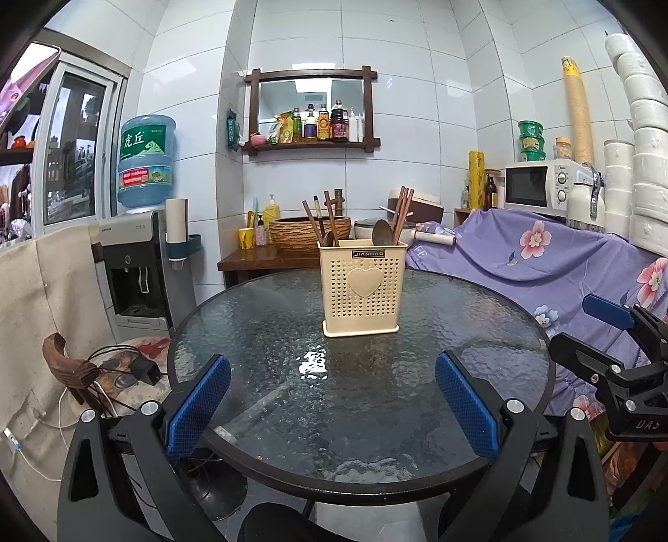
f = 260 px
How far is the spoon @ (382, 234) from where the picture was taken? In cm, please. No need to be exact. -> 43 centimetres
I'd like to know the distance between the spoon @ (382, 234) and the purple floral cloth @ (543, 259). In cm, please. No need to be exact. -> 73 centimetres
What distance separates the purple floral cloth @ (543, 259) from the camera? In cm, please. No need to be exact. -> 70 centimetres
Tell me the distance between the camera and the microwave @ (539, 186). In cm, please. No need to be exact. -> 80 centimetres
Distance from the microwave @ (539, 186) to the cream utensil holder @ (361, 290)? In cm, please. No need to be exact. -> 104 centimetres
